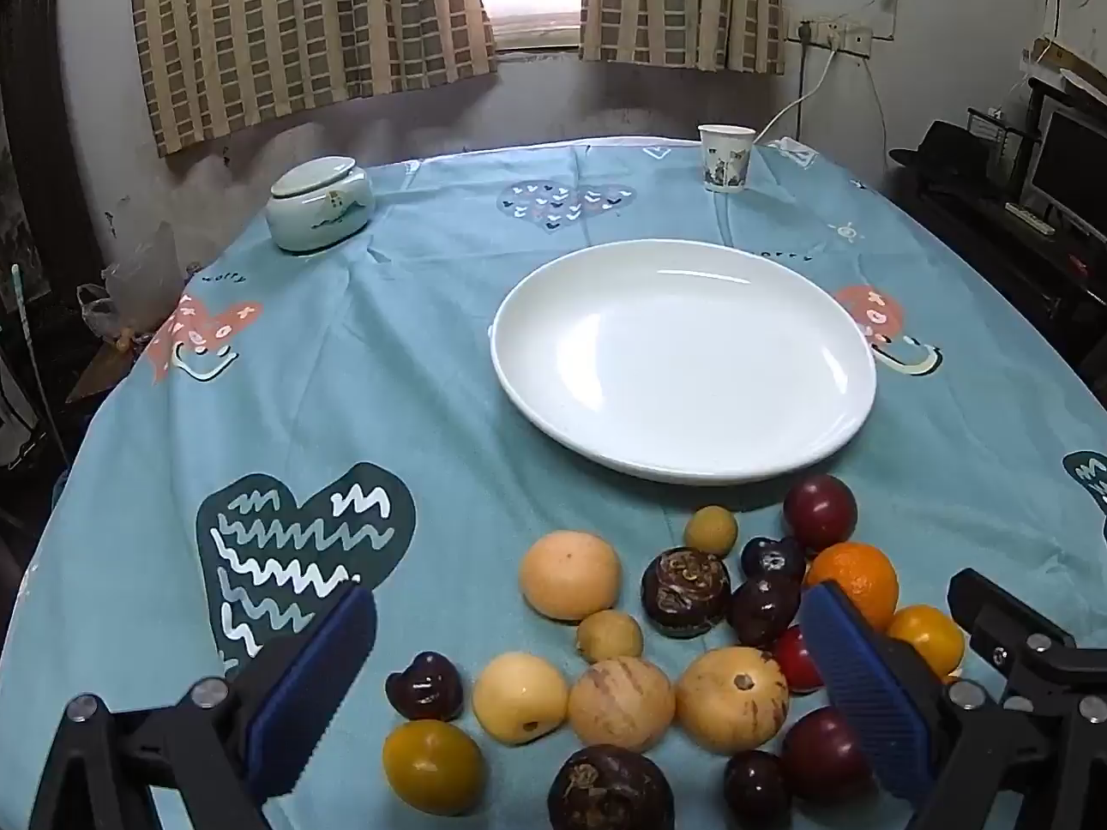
I'm about to grab the dark purple wrinkled fruit located at <683, 591>. How wide is it in centimeters? Roughly is fine.
4 cm
Which of the white ceramic jar or the dark purple wrinkled fruit located at <683, 591> is the shorter distance from the camera?
a) the dark purple wrinkled fruit b) the white ceramic jar
a
Determine the distance from the paper cup located at <726, 146> to the white plate located at <679, 362>.
a) 9 cm b) 38 cm c) 18 cm
b
Not the pixel distance, the real one: how far is the dark purple wrinkled fruit located at <683, 591> from the white ceramic jar located at <321, 200>?
a) 92 cm b) 54 cm
b
